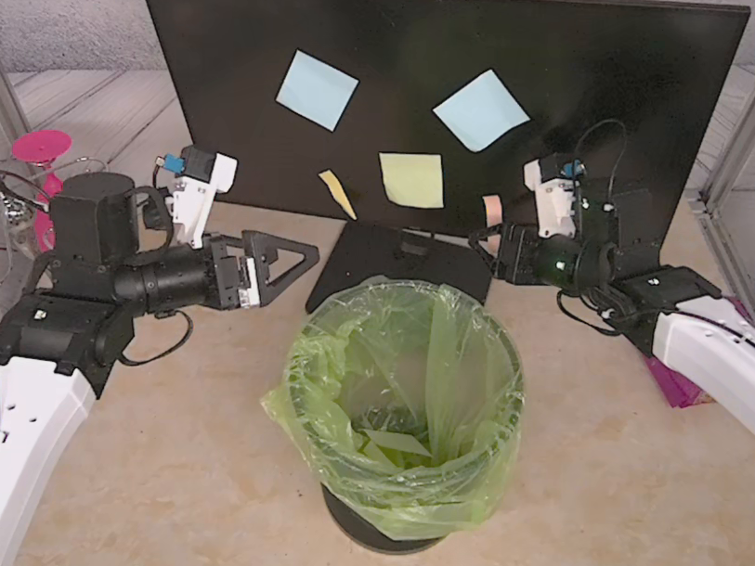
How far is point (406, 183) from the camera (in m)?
0.885
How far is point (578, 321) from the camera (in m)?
0.745
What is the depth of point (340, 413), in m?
0.714
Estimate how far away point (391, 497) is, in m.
0.661
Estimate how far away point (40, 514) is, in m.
0.429
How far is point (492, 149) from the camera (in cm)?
79.0
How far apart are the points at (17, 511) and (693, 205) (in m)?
1.175
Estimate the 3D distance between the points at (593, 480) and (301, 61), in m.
0.642
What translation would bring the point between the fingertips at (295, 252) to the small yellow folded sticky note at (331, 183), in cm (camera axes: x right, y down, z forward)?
3.1, -9.0, 23.2
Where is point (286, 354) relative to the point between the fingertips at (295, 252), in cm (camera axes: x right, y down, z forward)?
-1.2, 10.5, 3.2
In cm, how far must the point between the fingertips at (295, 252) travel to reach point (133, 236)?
16.9
